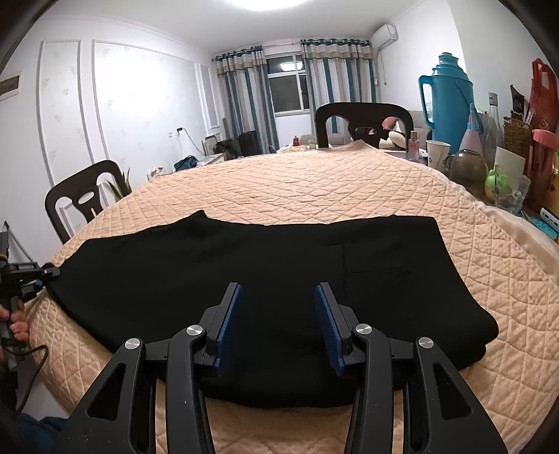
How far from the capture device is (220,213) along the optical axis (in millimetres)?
349

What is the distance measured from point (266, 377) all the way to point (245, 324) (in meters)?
0.043

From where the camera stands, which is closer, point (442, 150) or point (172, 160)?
point (442, 150)

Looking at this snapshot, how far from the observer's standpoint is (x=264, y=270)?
191 mm

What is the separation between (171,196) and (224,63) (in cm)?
458.2

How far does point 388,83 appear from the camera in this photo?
2.940 metres

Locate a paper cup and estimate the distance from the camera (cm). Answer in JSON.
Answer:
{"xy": [437, 150], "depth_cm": 41.3}

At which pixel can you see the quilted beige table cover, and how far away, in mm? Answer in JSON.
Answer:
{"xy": [314, 188], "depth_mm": 388}

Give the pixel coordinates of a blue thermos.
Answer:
(446, 104)

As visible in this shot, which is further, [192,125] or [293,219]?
[192,125]

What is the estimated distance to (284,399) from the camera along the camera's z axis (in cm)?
9.5

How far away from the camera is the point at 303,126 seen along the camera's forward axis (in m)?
4.053

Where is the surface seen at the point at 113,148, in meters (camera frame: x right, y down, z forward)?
(-1.519, -0.793, 1.437)

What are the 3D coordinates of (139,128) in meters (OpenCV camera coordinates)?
(-1.492, -1.136, 1.758)

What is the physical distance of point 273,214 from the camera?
1.033 ft

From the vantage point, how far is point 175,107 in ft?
7.822

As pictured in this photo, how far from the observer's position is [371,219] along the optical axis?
217 millimetres

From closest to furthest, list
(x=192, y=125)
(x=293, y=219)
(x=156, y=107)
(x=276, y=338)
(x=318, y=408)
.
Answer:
(x=318, y=408) → (x=276, y=338) → (x=293, y=219) → (x=156, y=107) → (x=192, y=125)

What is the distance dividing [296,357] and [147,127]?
8.672 ft

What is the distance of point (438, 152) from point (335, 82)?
4.230m
